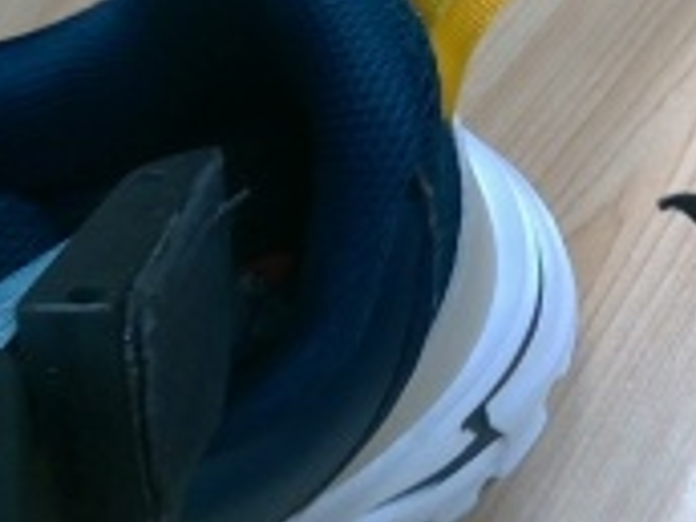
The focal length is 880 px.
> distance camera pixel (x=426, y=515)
0.156 m
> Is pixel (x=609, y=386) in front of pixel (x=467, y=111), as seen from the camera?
Yes
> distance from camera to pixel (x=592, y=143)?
0.194 m
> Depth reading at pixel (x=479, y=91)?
0.202 m
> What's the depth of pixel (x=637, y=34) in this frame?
0.206 m
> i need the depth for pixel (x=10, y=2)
0.222 m
